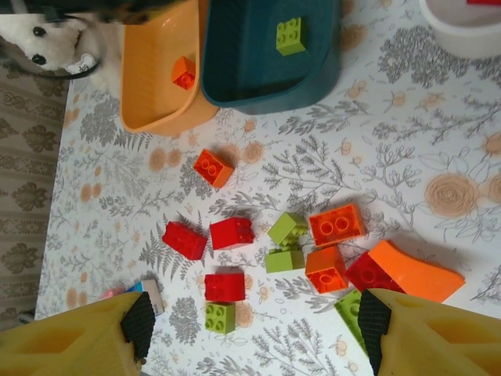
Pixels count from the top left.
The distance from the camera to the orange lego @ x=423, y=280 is 24.2 cm.
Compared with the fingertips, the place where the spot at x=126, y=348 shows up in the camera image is lower.
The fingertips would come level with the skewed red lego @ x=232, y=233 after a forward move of 22.9 cm.
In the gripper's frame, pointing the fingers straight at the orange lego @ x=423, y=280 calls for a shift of 13.7 cm to the right and 9.8 cm down.
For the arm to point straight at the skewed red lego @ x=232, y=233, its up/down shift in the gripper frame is 12.5 cm down.
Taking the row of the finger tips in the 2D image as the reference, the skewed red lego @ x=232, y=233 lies above it.
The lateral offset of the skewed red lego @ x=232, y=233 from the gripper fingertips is 2.3 cm to the left.
